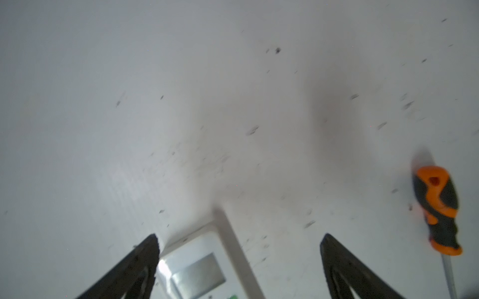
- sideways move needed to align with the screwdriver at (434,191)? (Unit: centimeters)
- right 18.0 centimeters
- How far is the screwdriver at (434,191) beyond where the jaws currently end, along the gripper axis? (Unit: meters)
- 0.056 meters
